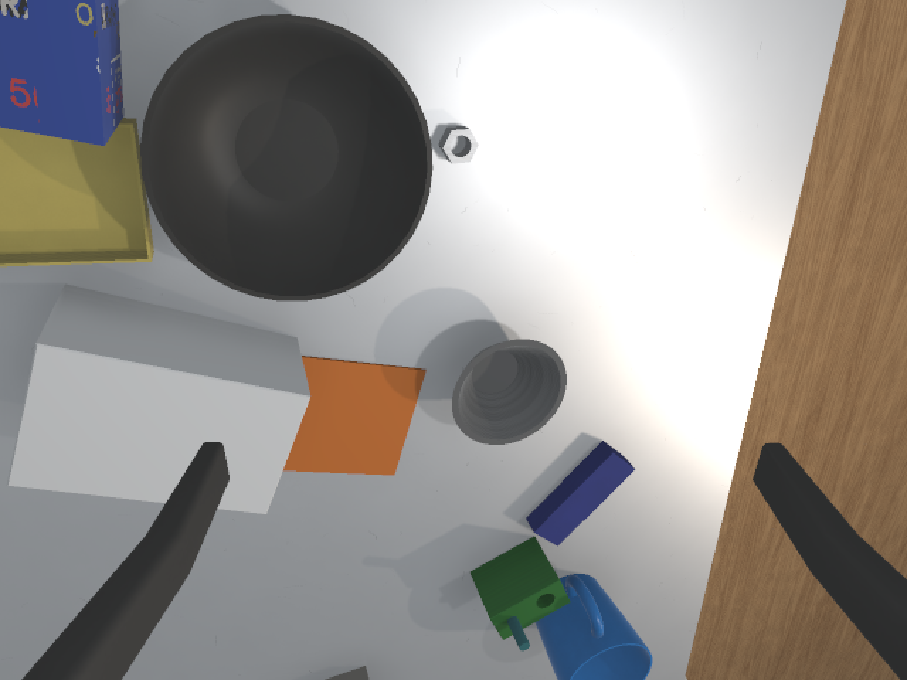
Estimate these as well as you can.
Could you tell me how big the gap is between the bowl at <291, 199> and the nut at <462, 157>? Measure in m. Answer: 0.03
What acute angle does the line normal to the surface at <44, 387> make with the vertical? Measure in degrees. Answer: 0
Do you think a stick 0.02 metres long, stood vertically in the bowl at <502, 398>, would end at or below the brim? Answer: yes
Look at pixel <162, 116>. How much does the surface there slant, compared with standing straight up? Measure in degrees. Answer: 20
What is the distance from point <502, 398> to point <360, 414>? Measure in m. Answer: 0.10
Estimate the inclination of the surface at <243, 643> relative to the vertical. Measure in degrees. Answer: 90
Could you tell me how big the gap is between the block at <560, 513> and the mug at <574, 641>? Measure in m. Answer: 0.03
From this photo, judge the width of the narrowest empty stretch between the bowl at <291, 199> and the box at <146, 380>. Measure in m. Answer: 0.04
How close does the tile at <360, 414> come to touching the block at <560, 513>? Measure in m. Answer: 0.14
